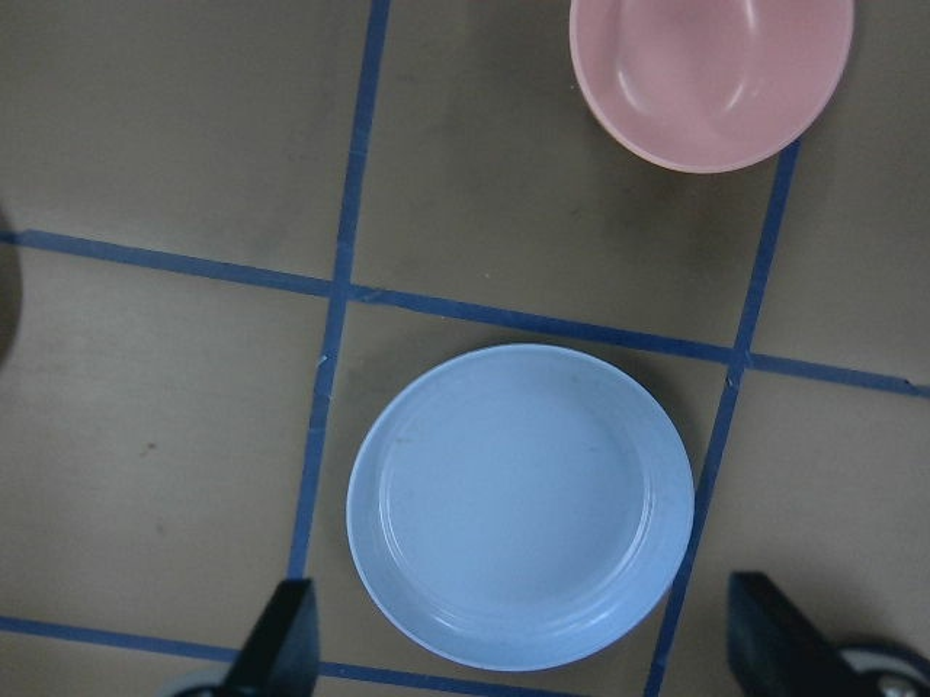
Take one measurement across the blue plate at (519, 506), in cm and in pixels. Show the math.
Physical size ≈ 20.3 cm
Opposite edges: (346, 508), (693, 508)
Size in the image = 693 − 346 = 347 px
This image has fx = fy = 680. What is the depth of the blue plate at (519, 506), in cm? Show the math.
Distance = focal length × physical size ÷ size in the image = 680 × 20.3 ÷ 347 = 39.8 cm
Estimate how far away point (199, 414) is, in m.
0.398
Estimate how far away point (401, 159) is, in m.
0.377
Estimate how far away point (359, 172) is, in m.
0.377
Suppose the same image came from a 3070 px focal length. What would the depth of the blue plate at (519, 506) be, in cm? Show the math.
Distance = focal length × physical size ÷ size in the image = 3070 × 20.3 ÷ 347 = 179.6 cm
